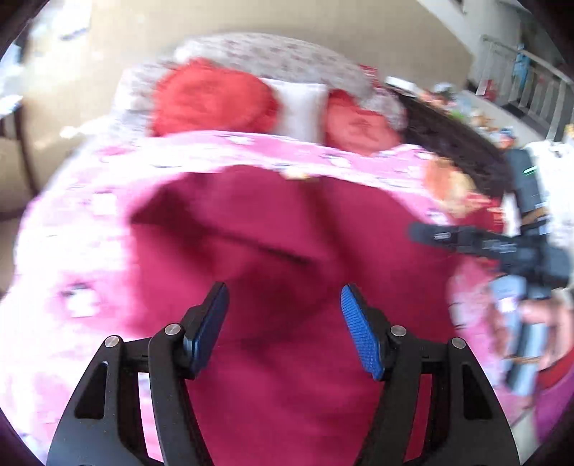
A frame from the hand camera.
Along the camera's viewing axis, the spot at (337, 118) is 77cm out.
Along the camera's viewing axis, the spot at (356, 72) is 78cm out.
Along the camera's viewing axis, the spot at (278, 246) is 21cm out.
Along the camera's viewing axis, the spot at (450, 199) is 46cm out.
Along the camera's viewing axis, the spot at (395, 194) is 33cm out.
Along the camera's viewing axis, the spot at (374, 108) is 88cm out.
